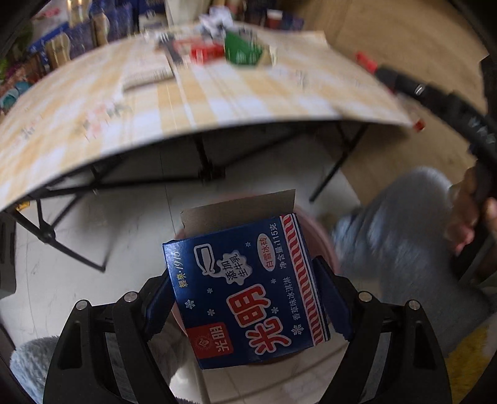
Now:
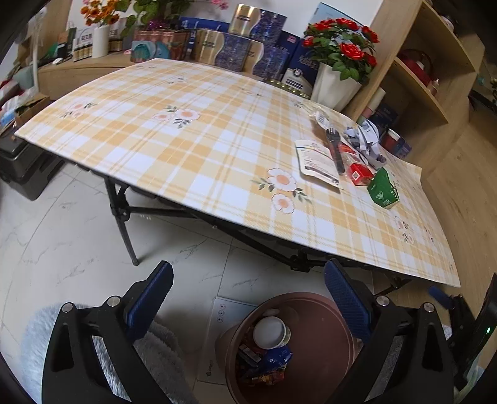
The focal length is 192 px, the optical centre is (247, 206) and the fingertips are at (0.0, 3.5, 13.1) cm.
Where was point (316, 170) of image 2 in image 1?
[134, 78]
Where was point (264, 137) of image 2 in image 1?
[92, 88]
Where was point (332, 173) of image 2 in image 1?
[158, 69]
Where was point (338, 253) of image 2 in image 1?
[163, 133]
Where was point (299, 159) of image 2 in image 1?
[122, 82]
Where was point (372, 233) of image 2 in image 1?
[234, 94]
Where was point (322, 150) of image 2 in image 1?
[156, 58]
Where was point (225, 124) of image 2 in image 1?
[59, 104]
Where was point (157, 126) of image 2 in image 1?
[14, 152]
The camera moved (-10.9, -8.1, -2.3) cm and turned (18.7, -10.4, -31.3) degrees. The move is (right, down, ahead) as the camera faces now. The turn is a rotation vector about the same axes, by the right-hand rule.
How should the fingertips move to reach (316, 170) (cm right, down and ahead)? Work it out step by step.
In image 1: (134, 78)
Lens distortion: too large to triangulate
Depth by eye ≈ 24.3 cm
Right of the camera ≈ 9.3 cm
Down from the camera ≈ -4.9 cm
Offset = (right, down, depth) - fingertips = (9.3, -4.9, 24.3) - (0.0, 3.5, 13.1) = (9.3, -8.4, 11.2) cm
Between the fingers? no
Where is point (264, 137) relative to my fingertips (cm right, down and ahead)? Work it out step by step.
In image 1: (92, 88)
Lens distortion: too large to triangulate
Depth by eye ≈ 27.8 cm
Right of the camera ≈ 2.6 cm
Down from the camera ≈ -10.5 cm
Offset = (right, down, depth) - fingertips = (2.6, -10.5, 27.8) - (0.0, 3.5, 13.1) = (2.6, -14.0, 14.7) cm
Between the fingers? no
